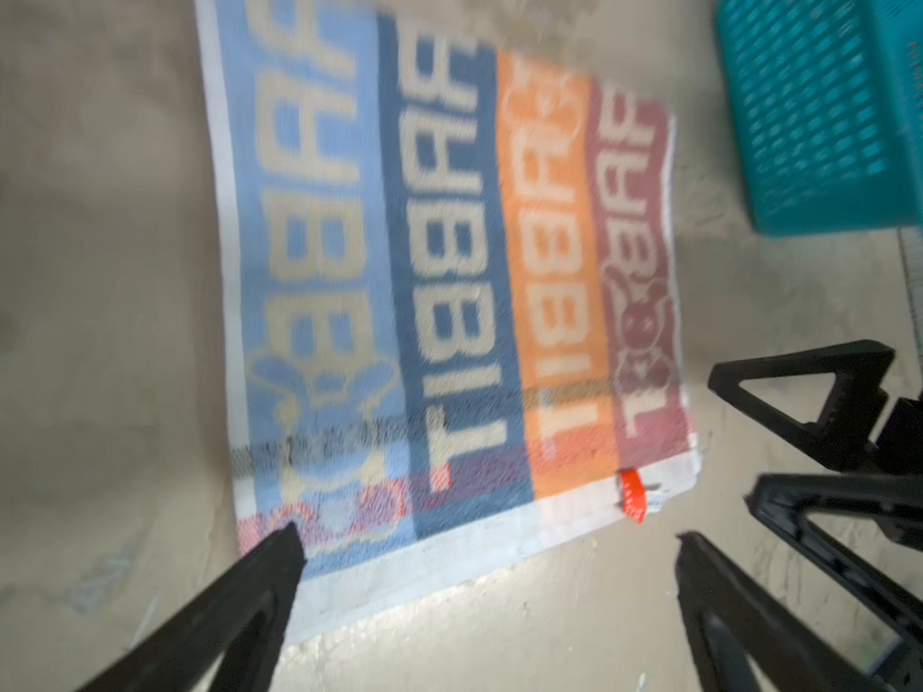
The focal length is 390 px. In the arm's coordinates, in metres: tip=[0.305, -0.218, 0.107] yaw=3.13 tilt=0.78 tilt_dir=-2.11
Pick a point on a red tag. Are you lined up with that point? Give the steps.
Red tag: pixel (631, 495)
Going straight down, the gripper lands at: (392, 492)
Offset right in the picture ≈ 0.138 m
Offset up in the picture ≈ -0.012 m
Picture right, in the arm's axes = (cos(yaw), sin(yaw)) = (cos(3.13), sin(3.13)) = (-1.000, 0.012)
Picture up, in the arm's axes = (-sin(yaw), cos(yaw)) = (-0.012, -1.000)
Move = offset right × picture right + offset up × picture up = 0.138 × (-1.000, 0.012) + (-0.012) × (-0.012, -1.000) = (-0.138, 0.014) m
New position = tip + move = (0.305, -0.218) + (-0.138, 0.014) = (0.167, -0.204) m
Distance to move = √((-0.138)² + 0.014²) = 0.139 m
Lined up (within 0.02 m)? 0.139 ≥ 0.02, so no
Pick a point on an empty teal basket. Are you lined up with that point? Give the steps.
Empty teal basket: pixel (853, 120)
Going straight down, the gripper lands at: (392, 492)
Offset right in the picture ≈ 0.263 m
Offset up in the picture ≈ 0.201 m
Picture right, in the arm's axes = (cos(yaw), sin(yaw)) = (cos(3.13), sin(3.13)) = (-1.000, 0.012)
Picture up, in the arm's axes = (-sin(yaw), cos(yaw)) = (-0.012, -1.000)
Move = offset right × picture right + offset up × picture up = 0.263 × (-1.000, 0.012) + 0.201 × (-0.012, -1.000) = (-0.265, -0.198) m
New position = tip + move = (0.305, -0.218) + (-0.265, -0.198) = (0.040, -0.416) m
Distance to move = √((-0.265)² + (-0.198)²) = 0.331 m
Lined up (within 0.02 m)? 0.331 ≥ 0.02, so no
